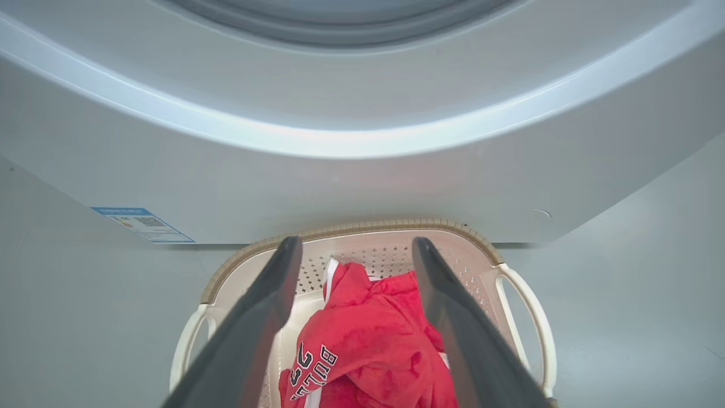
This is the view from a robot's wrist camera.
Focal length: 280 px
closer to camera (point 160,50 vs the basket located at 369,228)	point 160,50
